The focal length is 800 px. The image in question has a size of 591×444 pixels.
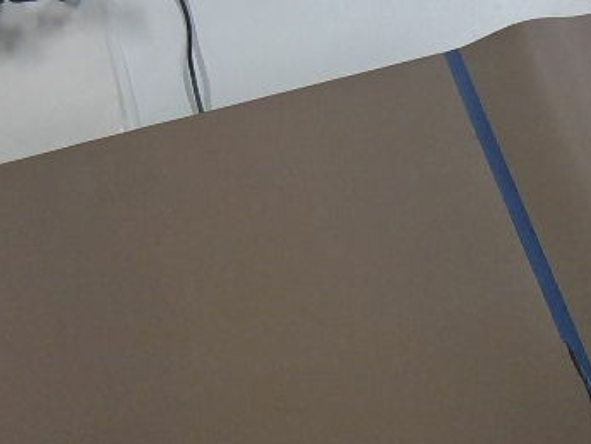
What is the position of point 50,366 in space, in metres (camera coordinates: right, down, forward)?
(-0.130, 0.077, 0.443)

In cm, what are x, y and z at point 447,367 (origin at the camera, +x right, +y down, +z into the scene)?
(8.3, 8.0, 42.7)

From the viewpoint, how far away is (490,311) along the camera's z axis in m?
0.437

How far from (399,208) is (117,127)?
0.250m

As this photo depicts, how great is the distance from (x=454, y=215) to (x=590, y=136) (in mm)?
101

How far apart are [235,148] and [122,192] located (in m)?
0.070

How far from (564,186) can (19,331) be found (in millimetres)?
319

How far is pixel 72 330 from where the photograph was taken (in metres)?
0.450

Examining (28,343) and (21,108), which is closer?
(28,343)

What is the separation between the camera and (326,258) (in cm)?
45.6

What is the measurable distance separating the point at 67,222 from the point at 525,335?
26.7 centimetres

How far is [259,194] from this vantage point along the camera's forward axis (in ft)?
1.552

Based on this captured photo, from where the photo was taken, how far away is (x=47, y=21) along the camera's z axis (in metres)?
0.652

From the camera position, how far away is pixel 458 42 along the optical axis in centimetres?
62.6

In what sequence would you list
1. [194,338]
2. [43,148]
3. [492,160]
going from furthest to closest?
[43,148]
[492,160]
[194,338]

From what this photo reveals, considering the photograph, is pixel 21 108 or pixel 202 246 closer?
pixel 202 246

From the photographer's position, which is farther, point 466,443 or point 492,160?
point 492,160

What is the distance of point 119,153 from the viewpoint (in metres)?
0.488

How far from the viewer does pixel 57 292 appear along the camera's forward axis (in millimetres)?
459

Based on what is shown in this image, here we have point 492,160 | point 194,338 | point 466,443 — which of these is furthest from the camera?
point 492,160

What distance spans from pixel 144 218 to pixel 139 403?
0.106 metres

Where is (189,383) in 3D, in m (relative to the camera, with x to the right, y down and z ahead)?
(-0.056, 0.086, 0.435)

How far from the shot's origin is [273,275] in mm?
454
